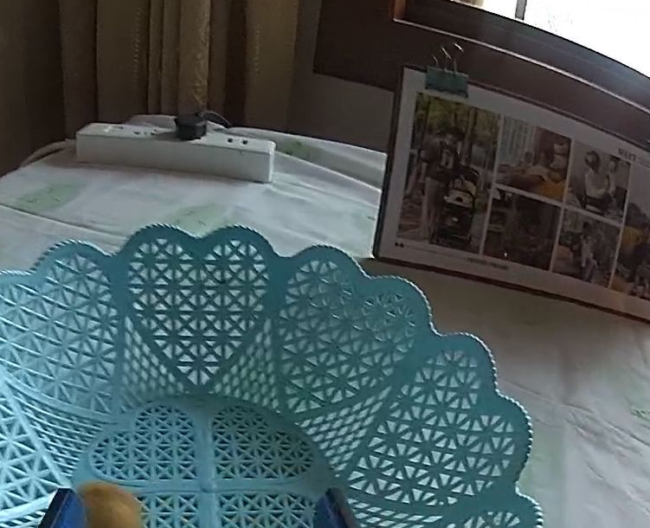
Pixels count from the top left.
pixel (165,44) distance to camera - 706mm
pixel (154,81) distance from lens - 743mm
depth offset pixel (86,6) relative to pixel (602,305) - 271mm
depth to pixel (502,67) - 756mm
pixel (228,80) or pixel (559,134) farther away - pixel (228,80)
